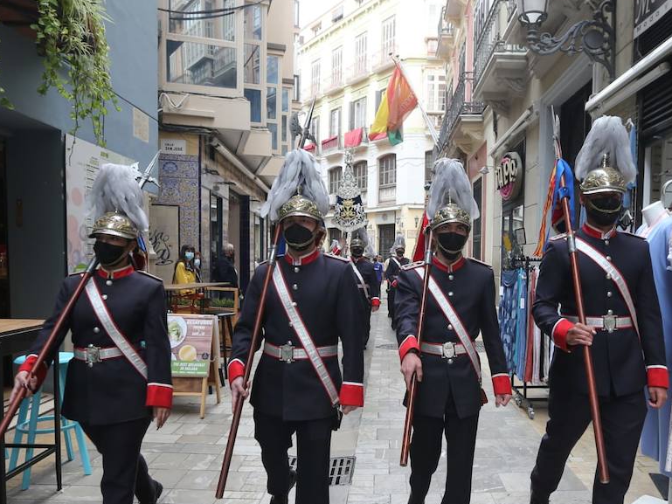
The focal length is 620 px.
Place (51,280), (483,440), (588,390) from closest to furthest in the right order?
(588,390) < (483,440) < (51,280)

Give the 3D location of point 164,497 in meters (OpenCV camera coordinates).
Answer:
(-1.23, 1.79, 4.53)

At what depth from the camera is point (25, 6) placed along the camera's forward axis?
611 centimetres

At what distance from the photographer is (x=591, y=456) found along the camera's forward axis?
5.13 metres

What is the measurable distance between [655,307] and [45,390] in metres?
6.74

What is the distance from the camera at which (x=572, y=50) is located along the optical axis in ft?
24.4

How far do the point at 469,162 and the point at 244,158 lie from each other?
700 centimetres

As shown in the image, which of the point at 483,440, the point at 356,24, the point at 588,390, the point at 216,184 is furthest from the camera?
the point at 356,24

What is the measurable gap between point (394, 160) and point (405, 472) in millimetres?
35103

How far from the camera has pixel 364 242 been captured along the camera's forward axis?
1325 cm

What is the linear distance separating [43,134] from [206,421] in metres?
4.01

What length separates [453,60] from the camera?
2390 cm

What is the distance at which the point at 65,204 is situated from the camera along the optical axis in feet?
25.8

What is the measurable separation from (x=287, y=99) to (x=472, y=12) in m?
8.05

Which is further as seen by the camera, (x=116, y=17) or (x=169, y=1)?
(x=169, y=1)

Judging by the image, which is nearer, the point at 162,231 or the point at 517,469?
the point at 517,469

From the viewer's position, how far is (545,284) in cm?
342

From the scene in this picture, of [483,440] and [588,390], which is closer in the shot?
[588,390]

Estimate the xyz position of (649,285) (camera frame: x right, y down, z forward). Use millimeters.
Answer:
(1735, 183, 3269)

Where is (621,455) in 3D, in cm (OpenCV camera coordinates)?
(155, 111, 316)

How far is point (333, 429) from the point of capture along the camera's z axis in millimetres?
3301

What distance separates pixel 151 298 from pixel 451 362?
1686mm

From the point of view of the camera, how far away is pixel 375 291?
48.2ft
